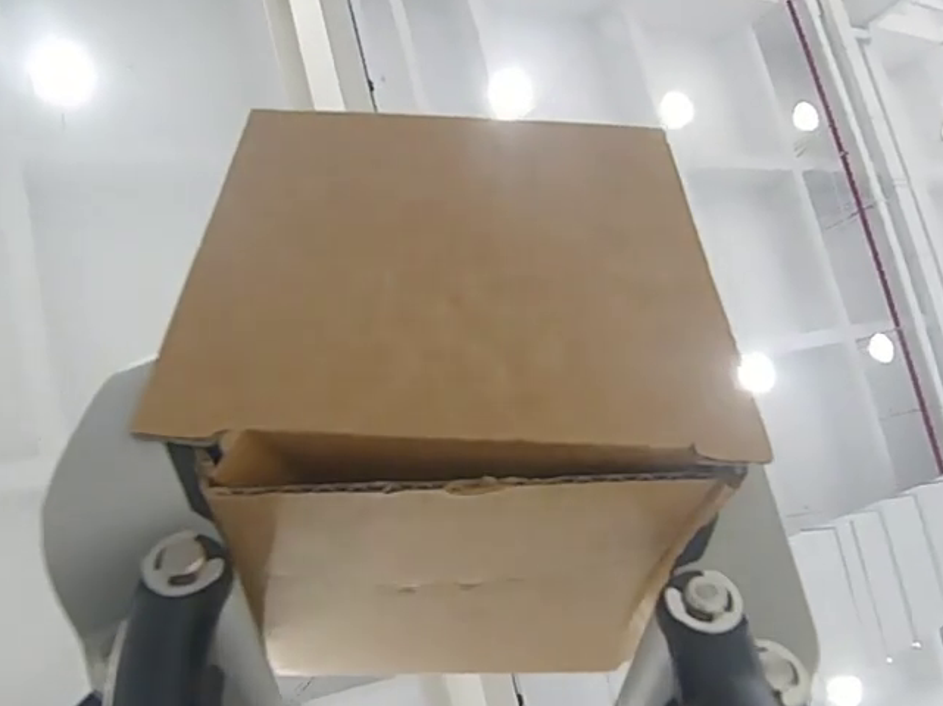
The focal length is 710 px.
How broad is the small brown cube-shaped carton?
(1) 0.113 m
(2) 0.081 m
2
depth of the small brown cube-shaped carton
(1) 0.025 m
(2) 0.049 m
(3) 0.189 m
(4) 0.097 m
4
